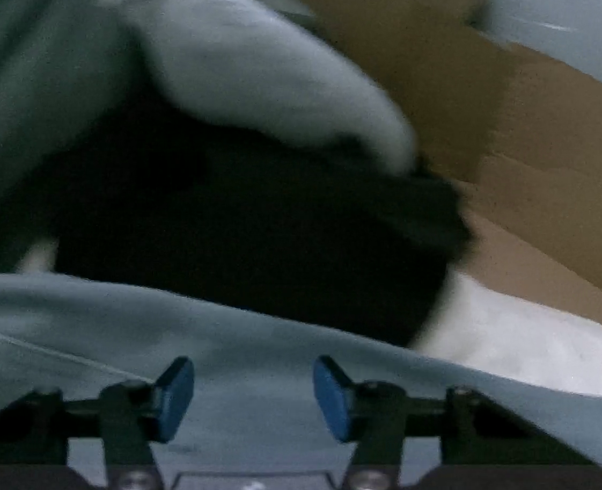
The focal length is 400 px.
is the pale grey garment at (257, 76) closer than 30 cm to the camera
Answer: yes
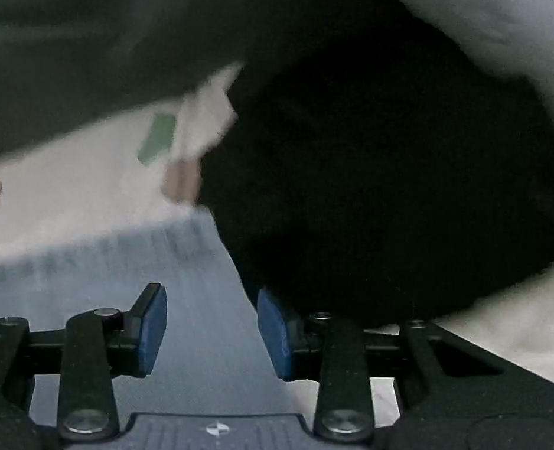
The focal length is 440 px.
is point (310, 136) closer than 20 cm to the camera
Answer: no
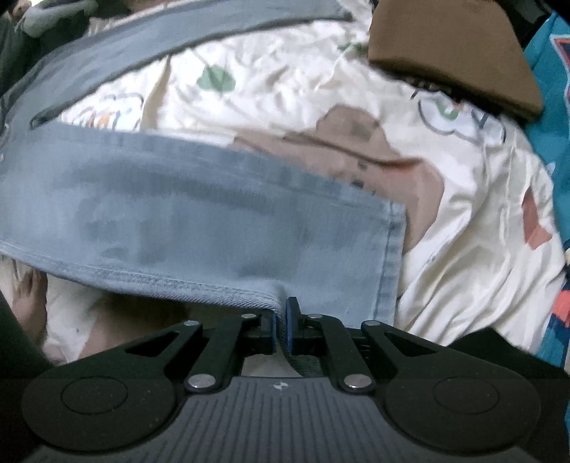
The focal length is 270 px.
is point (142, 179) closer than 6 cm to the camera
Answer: no
